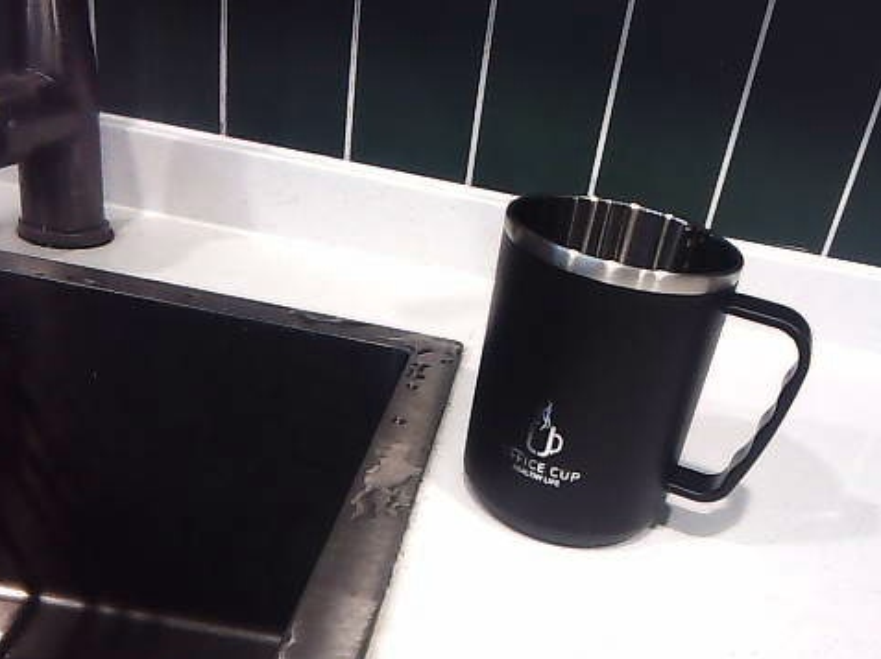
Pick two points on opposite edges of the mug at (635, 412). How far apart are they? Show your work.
Actual size: about 12.5 cm
Edges: (613, 541), (670, 214)
Apparent size = sqrt((670 - 613)^2 + (541 - 214)^2) = 332 px
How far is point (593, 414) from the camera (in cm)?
28.2
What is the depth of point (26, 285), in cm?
41.8
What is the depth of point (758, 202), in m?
0.52
